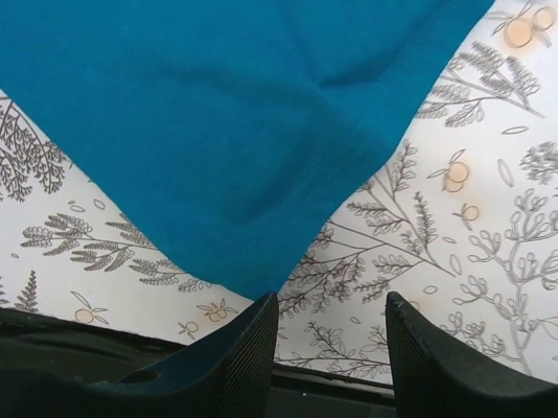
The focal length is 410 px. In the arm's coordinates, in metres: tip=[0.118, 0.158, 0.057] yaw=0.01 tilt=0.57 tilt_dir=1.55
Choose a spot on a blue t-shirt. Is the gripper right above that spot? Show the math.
Blue t-shirt: at (228, 116)
Where the gripper would land: (330, 260)
Error right in the image ≈ -0.041 m
Error up in the image ≈ 0.064 m
Image right, in the arm's axes = (cos(yaw), sin(yaw)) = (cos(0.01), sin(0.01)) = (1.000, 0.010)
Image up, in the arm's axes = (-sin(yaw), cos(yaw)) = (-0.010, 1.000)
Move = error right * image right + error up * image up = -0.041 * (1.000, 0.010) + 0.064 * (-0.010, 1.000) = (-0.042, 0.064) m
New position = tip + move = (0.118, 0.158) + (-0.042, 0.064) = (0.076, 0.222) m
Distance to move = sqrt((-0.042)^2 + 0.064^2) = 0.077 m
Lined up (within 0.02 m)? 0.077 >= 0.02, so no
